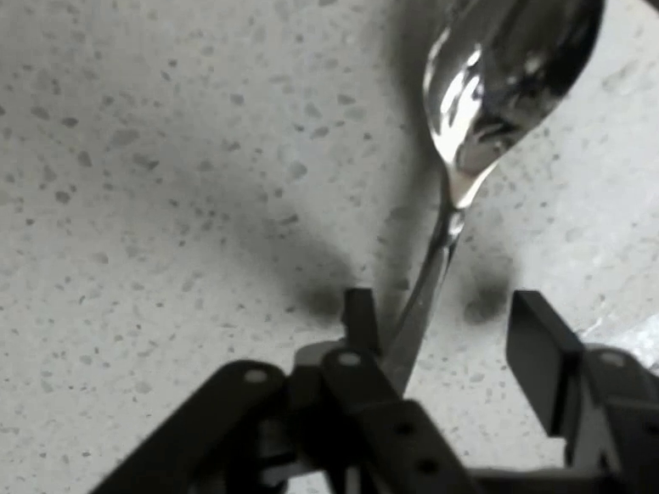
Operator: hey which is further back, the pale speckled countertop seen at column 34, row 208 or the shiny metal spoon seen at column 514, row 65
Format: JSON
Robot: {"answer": "pale speckled countertop"}
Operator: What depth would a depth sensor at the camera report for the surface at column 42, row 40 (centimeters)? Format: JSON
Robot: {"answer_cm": 13.8}
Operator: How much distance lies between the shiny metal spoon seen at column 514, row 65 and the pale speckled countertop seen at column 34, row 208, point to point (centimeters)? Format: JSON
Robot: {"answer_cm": 11.9}
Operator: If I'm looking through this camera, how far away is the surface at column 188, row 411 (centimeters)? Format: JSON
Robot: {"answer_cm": 10.7}
